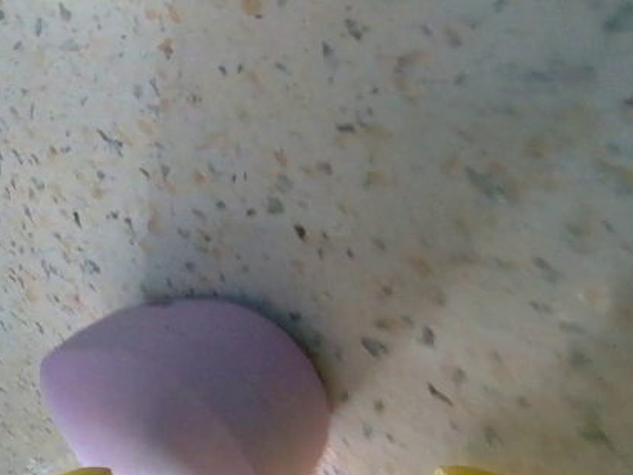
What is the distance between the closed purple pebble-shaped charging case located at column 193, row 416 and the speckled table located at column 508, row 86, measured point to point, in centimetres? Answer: Approximately 6.2 centimetres.
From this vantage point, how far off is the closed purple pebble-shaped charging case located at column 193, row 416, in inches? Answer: The depth is 3.5 inches.
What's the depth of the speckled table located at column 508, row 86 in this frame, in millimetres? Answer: The speckled table located at column 508, row 86 sits about 67 millimetres away.
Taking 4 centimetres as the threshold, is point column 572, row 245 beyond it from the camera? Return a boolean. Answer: True
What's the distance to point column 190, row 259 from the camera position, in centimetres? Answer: Roughly 11.0 centimetres.
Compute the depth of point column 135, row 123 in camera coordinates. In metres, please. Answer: About 0.103 metres.
